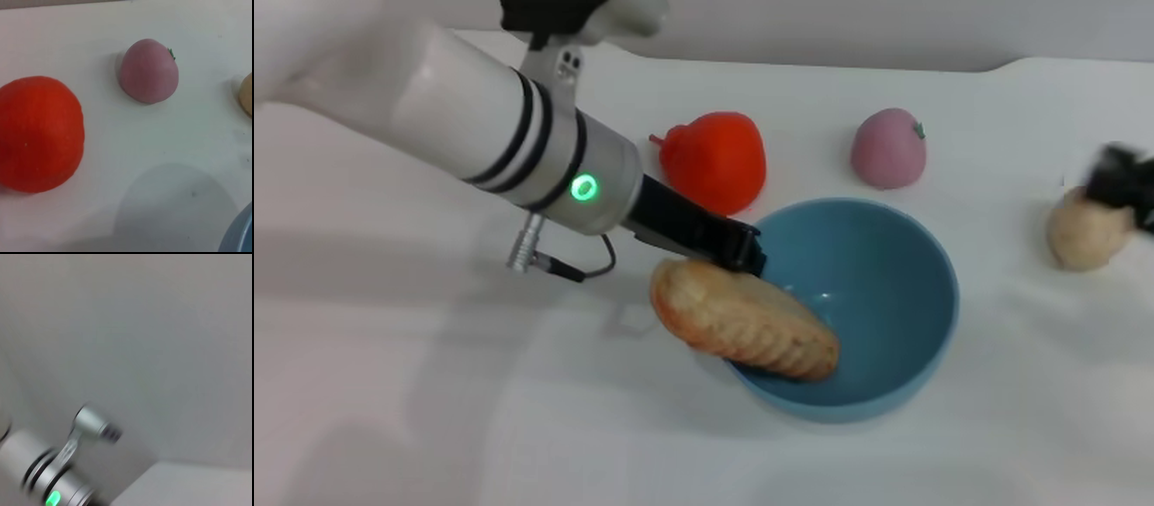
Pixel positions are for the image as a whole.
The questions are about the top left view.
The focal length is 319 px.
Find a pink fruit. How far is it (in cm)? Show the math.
Pixel: (148, 71)
Endpoints: (130, 46), (164, 100)
Span in pixels = √((164 - 130)² + (100 - 46)²) = 64 px
Physical span ≈ 6.4 cm
Distance = focal length × physical span / span in pixels = 319 × 6.4 / 64 = 31.9 cm
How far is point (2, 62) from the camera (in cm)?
28.2
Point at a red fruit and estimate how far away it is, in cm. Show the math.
Pixel: (29, 133)
Endpoints: (29, 77), (29, 193)
Span in pixels = 193 - 77 = 116 px
Physical span ≈ 8.1 cm
Distance = focal length × physical span / span in pixels = 319 × 8.1 / 116 = 22.3 cm
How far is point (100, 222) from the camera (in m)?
0.255
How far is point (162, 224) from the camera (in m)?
0.279
